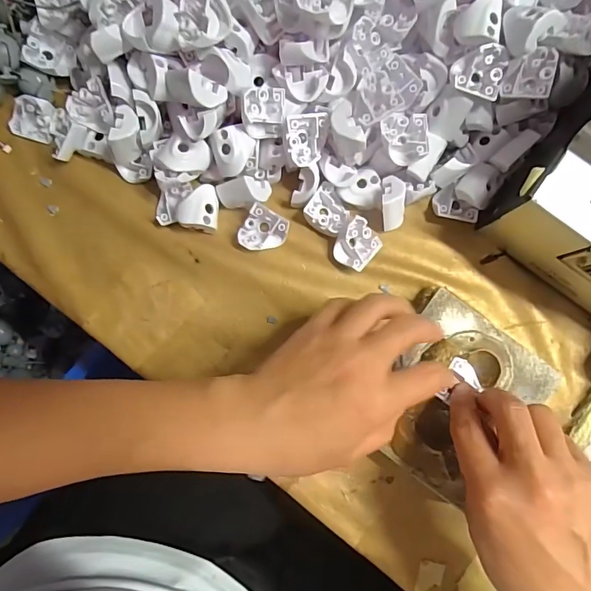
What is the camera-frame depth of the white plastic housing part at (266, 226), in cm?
32.1
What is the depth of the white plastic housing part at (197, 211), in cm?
31.9
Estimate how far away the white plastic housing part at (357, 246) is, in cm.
32.1
